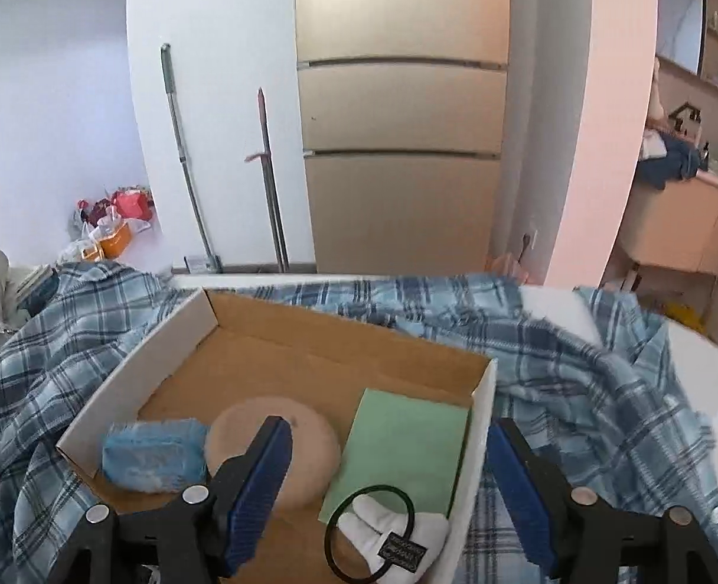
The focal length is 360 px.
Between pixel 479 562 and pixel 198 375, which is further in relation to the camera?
pixel 198 375

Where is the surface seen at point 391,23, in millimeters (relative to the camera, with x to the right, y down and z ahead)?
(61, -651, 696)

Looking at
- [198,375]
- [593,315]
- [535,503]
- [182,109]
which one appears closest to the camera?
[535,503]

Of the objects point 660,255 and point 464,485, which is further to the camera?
point 660,255

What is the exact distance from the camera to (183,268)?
179.8cm

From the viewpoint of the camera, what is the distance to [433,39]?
0.71m

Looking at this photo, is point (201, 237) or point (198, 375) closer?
point (198, 375)

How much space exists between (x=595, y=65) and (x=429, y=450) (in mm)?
1097

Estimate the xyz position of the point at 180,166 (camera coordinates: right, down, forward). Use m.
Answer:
(-0.827, -0.592, 1.465)

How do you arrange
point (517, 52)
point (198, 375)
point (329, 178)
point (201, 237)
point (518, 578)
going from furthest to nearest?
1. point (201, 237)
2. point (517, 52)
3. point (329, 178)
4. point (198, 375)
5. point (518, 578)

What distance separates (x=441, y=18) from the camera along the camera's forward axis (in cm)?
67.3

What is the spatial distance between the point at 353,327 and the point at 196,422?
12.5 cm

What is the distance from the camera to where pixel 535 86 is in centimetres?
111.1

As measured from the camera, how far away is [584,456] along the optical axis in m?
0.18

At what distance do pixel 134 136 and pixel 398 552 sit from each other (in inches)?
142.45

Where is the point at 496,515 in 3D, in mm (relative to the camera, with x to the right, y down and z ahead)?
(78, 127, 168)

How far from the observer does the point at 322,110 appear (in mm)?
849

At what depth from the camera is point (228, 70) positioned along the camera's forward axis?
1.21 meters

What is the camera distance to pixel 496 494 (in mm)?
179

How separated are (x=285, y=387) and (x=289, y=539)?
11.1 cm

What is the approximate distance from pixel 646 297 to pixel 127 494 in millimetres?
2190

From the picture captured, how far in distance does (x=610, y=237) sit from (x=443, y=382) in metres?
1.14

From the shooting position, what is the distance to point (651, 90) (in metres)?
0.72
